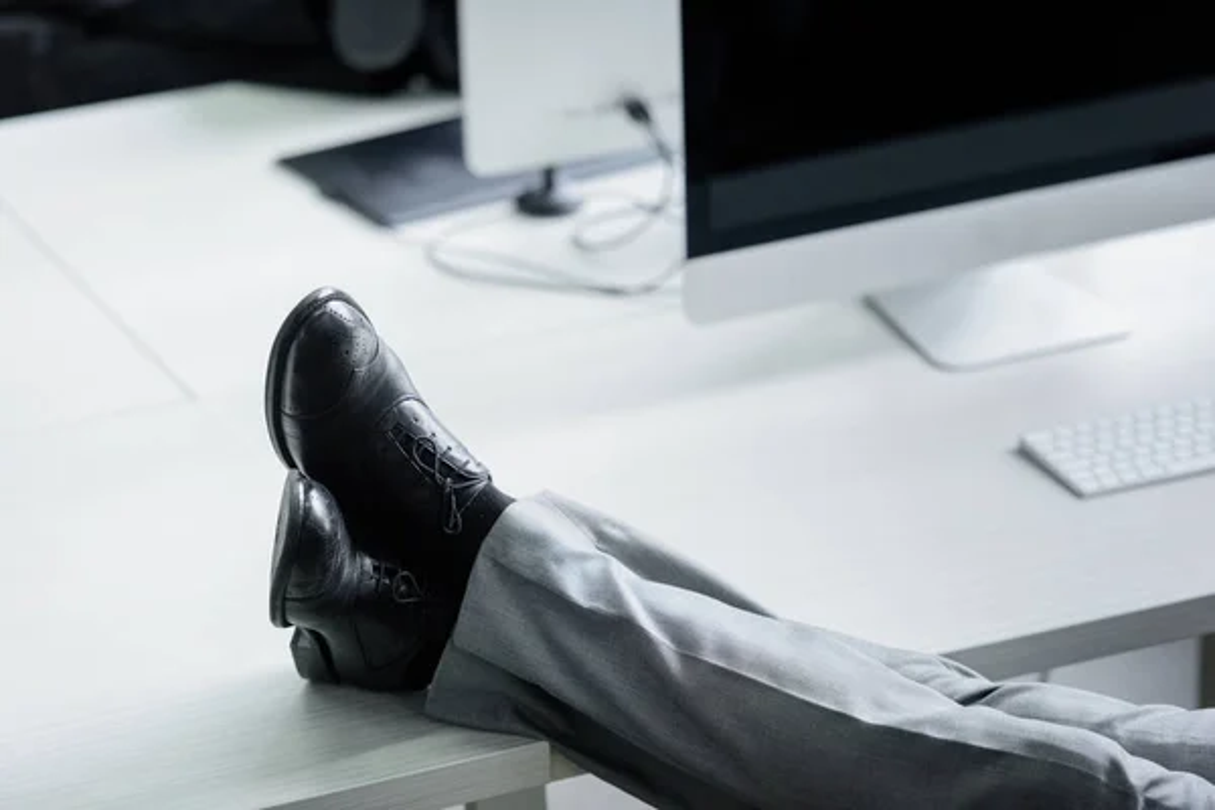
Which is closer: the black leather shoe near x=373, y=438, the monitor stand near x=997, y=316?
black leather shoe
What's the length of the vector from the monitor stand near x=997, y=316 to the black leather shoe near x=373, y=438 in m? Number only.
0.76
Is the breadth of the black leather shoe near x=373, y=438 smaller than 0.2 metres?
yes
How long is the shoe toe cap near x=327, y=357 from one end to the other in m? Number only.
0.10
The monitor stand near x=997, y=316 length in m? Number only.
0.23
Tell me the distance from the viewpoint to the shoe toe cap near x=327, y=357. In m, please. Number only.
2.61
